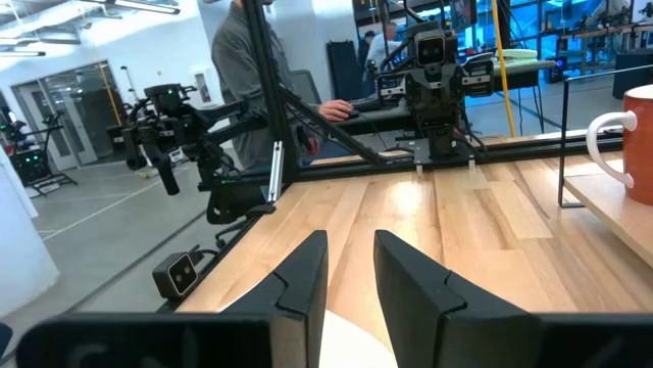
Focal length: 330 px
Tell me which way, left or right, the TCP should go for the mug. Right.
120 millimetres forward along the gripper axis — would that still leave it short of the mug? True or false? True.
